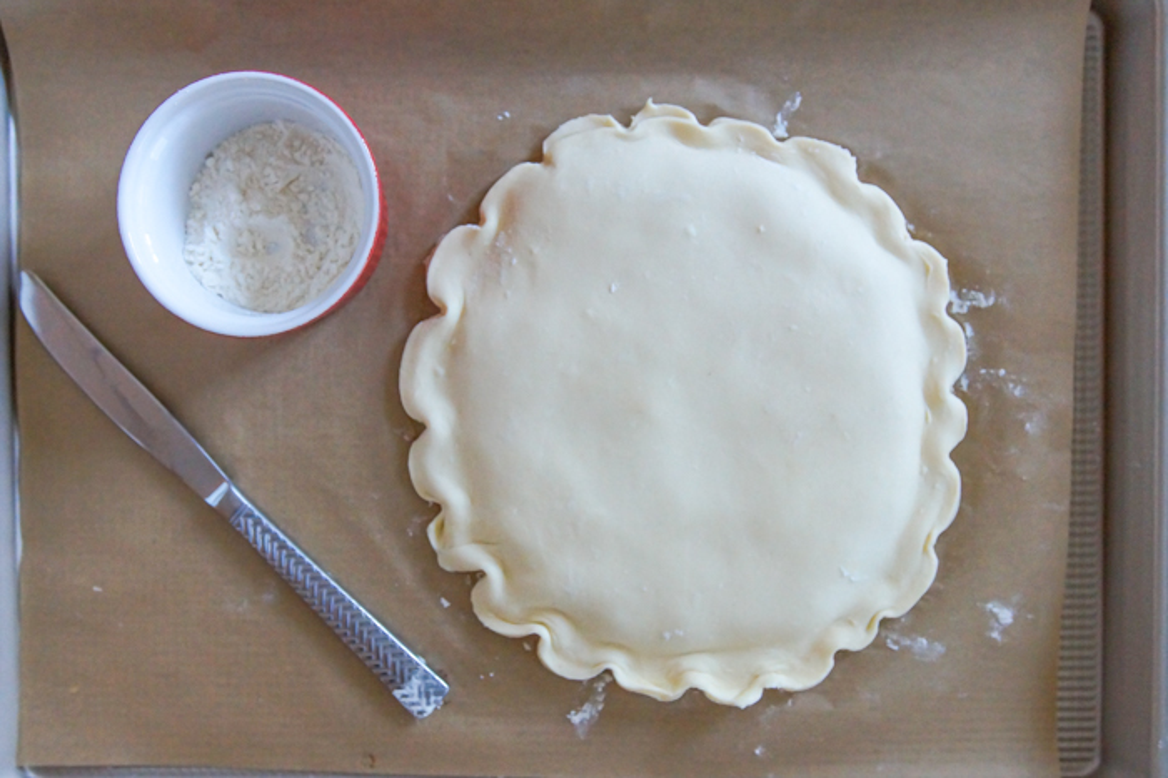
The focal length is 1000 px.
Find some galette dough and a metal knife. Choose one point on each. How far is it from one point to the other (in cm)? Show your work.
Galette dough: pixel (686, 408), depth ≈ 36.2 cm
Metal knife: pixel (224, 496), depth ≈ 37.3 cm
Gap in the image plane ≈ 17.4 cm
Depth gap = 37.3 - 36.2 = 1.1 cm
Distance = √(gap in the image plane² + depth gap²) = √(17.4² + 1.1²) = 17.4 cm
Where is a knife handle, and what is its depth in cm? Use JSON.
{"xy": [341, 611], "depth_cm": 37.2}
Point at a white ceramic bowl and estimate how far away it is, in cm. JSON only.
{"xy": [181, 166], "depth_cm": 36.3}
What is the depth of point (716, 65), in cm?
38.5
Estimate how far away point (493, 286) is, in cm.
37.0
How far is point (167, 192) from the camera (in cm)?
36.1
